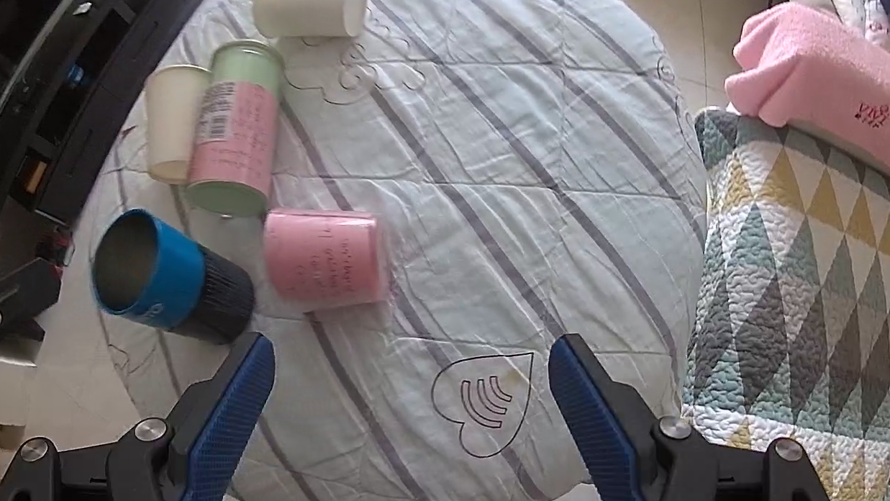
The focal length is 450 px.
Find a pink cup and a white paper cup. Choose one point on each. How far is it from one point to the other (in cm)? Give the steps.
Pink cup: at (323, 257), depth ≈ 25.3 cm
White paper cup: at (303, 3), depth ≈ 33.8 cm
Gap in the image plane ≈ 21.2 cm
Depth gap = 33.8 − 25.3 = 8.5 cm
Total distance = √(gap in the image plane² + depth gap²) = √(21.2² + 8.5²) = 22.8 cm
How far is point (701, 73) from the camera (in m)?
1.052
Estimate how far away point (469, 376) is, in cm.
26.4
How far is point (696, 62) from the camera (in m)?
1.066
